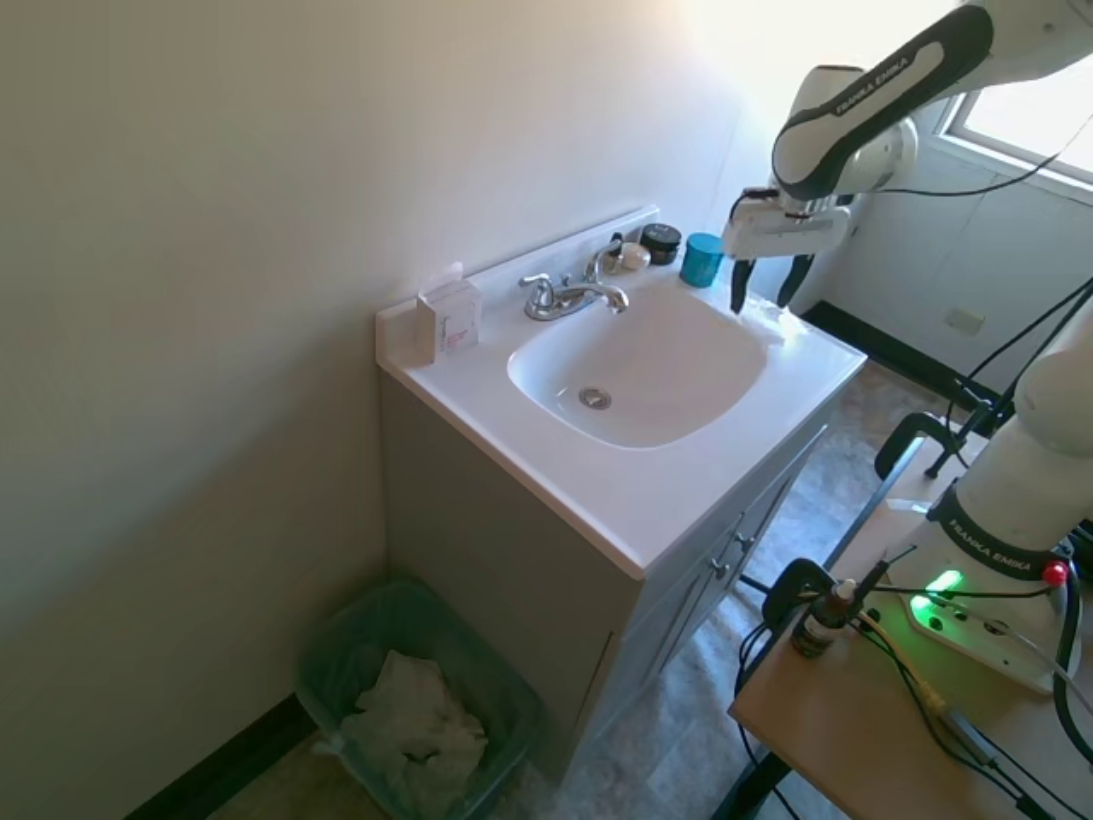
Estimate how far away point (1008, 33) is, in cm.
59.3
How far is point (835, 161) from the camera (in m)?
0.732
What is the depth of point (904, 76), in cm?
65.2
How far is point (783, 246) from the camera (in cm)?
95.9
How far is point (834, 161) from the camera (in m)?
0.733
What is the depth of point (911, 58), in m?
0.644
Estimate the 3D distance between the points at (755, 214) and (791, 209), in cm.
4.8
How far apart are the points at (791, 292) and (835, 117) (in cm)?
35.1
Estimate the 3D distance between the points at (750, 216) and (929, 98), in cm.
27.6
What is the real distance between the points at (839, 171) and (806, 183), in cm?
3.5
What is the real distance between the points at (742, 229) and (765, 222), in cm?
4.0
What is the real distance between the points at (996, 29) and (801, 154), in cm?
20.0
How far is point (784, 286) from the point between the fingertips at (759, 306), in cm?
5.0
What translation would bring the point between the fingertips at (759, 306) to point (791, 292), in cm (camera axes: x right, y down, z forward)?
4.7, -2.0, -1.0
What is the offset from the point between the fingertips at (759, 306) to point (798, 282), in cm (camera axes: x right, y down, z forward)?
5.4, -3.4, -1.9
